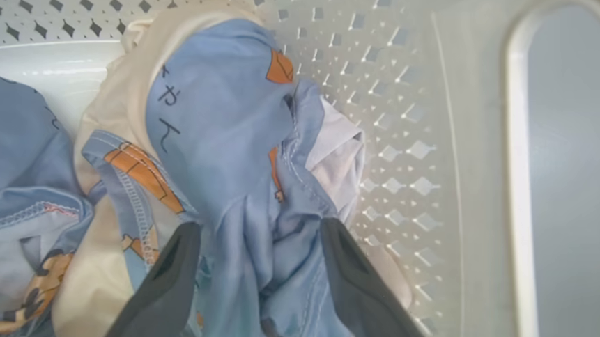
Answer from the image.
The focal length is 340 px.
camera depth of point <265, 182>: 109 millimetres.
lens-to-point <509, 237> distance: 100 millimetres.
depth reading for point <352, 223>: 143 millimetres.
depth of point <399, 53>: 115 millimetres.
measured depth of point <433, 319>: 118 millimetres.
